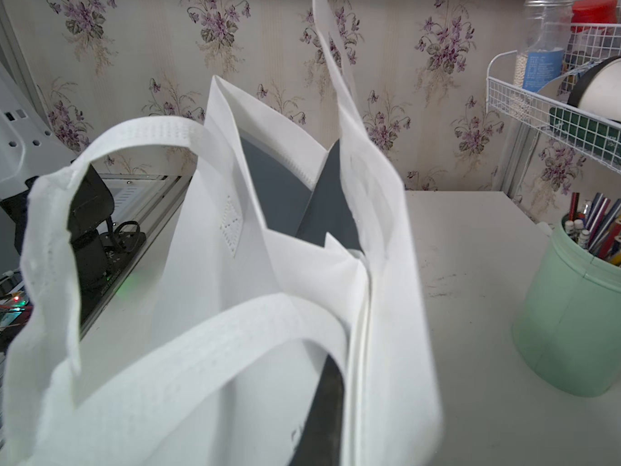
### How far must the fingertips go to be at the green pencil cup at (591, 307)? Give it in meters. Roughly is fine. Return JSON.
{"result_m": 0.31}

